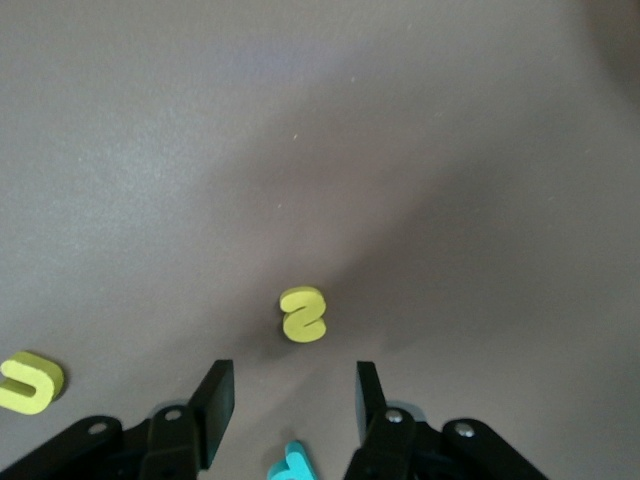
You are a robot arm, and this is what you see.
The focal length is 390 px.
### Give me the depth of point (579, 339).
about 20.2 cm

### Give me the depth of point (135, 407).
about 18.5 cm

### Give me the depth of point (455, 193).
about 17.9 cm

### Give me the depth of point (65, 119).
about 15.8 cm

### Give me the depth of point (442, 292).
about 18.9 cm

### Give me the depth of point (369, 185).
about 17.5 cm

